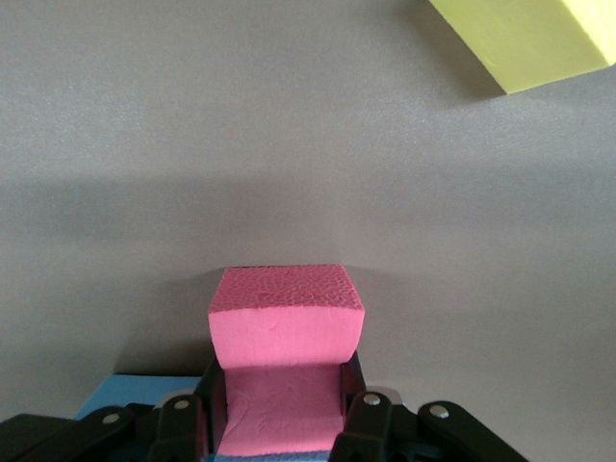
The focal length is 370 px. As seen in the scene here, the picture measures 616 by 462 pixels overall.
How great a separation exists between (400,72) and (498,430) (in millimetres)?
207

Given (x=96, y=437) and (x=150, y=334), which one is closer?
(x=96, y=437)

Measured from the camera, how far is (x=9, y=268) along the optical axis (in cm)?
19.0

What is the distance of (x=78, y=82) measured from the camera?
0.568 feet

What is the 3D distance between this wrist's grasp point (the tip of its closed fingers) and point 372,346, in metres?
0.06

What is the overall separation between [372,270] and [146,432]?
0.407 ft

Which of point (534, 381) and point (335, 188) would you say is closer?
point (335, 188)

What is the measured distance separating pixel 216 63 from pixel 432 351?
0.608 feet

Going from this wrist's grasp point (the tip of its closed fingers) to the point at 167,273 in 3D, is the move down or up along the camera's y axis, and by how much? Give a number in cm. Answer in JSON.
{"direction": "up", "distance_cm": 3.8}

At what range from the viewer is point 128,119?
17.7 cm

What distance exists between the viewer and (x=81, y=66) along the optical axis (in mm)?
172

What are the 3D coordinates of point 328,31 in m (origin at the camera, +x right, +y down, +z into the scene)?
(0.008, -0.093, 0.171)

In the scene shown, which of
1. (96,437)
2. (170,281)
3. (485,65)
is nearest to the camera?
(96,437)

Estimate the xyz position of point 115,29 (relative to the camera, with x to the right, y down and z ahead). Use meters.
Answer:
(-0.089, -0.093, 0.169)

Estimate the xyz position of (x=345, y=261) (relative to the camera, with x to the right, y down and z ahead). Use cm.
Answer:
(1.8, 1.5, 19.3)

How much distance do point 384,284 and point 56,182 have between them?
173mm

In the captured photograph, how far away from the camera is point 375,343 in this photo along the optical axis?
0.20 meters

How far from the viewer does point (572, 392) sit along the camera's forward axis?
0.692 feet

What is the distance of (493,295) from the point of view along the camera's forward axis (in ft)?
0.65

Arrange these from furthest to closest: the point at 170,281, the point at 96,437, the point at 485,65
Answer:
the point at 170,281, the point at 485,65, the point at 96,437

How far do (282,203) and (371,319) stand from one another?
7.8 cm

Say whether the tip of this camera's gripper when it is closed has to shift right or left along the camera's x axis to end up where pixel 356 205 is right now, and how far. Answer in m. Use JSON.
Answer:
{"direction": "right", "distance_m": 0.034}

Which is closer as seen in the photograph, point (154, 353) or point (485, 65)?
point (485, 65)

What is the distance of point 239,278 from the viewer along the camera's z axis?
16.9cm

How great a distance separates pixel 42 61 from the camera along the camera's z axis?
0.561 ft

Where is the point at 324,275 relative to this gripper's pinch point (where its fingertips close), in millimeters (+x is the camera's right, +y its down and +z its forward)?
(18, -40, 9)

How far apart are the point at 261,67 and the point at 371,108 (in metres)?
0.06
